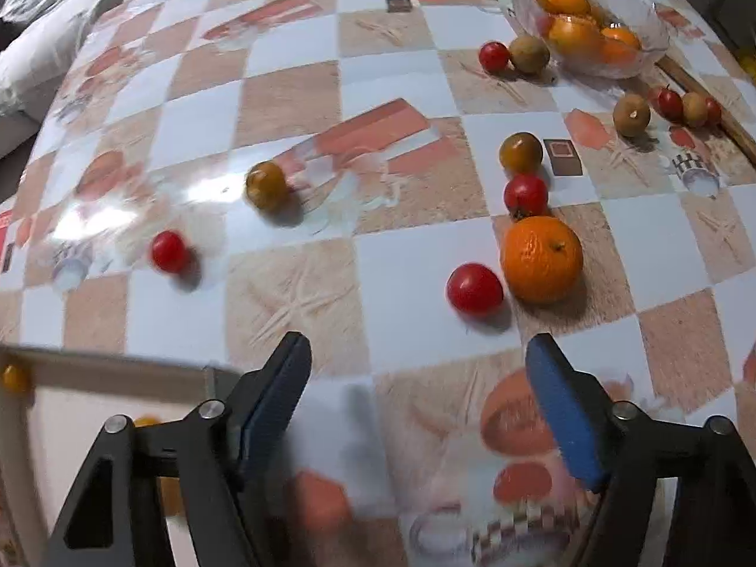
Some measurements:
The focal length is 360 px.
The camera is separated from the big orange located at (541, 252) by 5.4 inches.
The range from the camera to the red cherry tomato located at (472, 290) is 5.6 inches.
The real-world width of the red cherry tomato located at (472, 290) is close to 0.9 inches.
